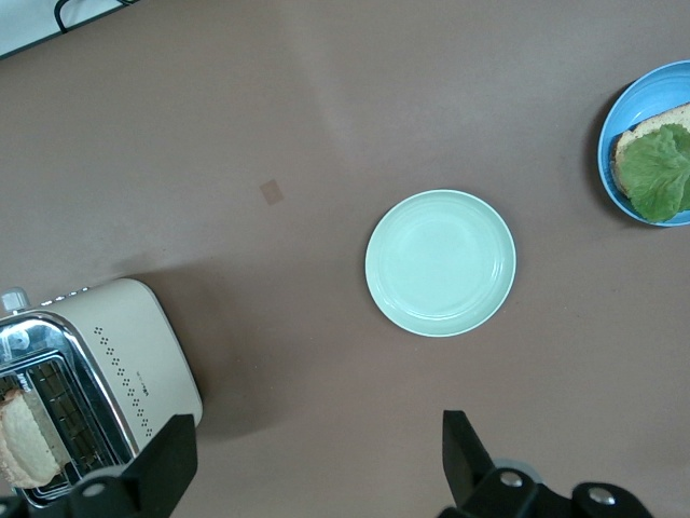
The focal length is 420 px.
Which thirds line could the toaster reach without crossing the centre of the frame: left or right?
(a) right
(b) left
(b)
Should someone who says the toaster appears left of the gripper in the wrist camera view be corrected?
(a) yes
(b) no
(b)
